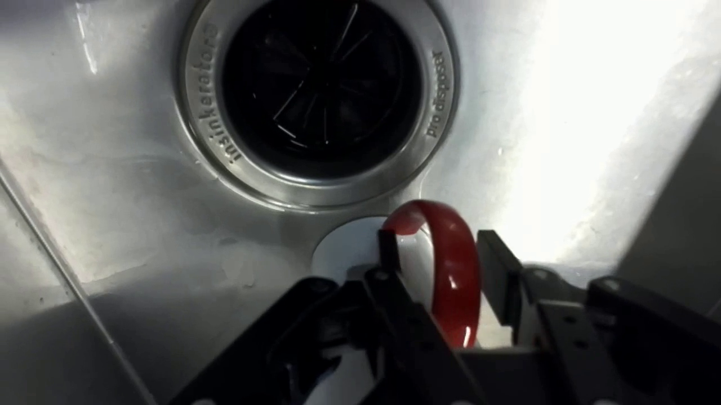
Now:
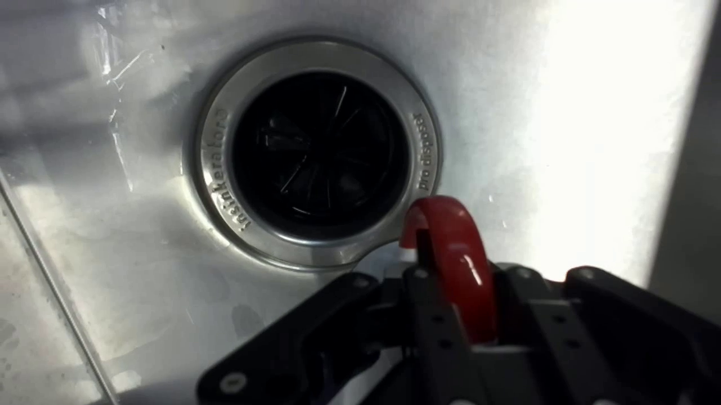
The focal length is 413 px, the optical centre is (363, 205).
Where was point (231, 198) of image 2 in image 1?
[220, 127]
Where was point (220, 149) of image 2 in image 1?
[208, 71]
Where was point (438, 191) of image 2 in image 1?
[447, 139]
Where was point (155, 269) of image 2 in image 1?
[135, 197]
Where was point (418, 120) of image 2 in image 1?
[437, 59]
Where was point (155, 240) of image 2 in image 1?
[134, 167]
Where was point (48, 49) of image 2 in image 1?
out of view
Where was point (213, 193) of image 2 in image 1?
[199, 121]
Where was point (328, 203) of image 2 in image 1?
[325, 139]
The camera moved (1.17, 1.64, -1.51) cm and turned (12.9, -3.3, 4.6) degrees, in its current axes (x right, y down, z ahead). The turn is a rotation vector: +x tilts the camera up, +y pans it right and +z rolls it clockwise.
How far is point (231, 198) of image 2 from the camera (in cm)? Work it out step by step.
Match in image 1: (220, 127)
Lens distortion: small
Corrected for the turn = (220, 127) rotated by (-12.9, 3.3, -4.6) degrees = (246, 232)
Disparity in y = 232 - 198 = 34 px
Pixels from centre = 232 - 205 = 27 px
Depth = (focal length * move down - pixels from centre * move ahead) / disparity = (413 * 1.64 - 27 * (-1.51)) / 34 = (677.32 - (-40.77)) / 34 = 718.09 / 34 = 21.1 cm
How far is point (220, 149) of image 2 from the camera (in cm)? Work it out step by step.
Match in image 1: (208, 71)
Lens distortion: small
Corrected for the turn = (208, 71) rotated by (-12.9, 3.3, -4.6) degrees = (234, 181)
Disparity in y = 181 - 149 = 32 px
Pixels from centre = 181 - 205 = -24 px
Depth = (focal length * move down - pixels from centre * move ahead) / disparity = (413 * 1.64 - (-24) * (-1.51)) / 32 = (677.32 - 36.24) / 32 = 641.08 / 32 = 20.0 cm
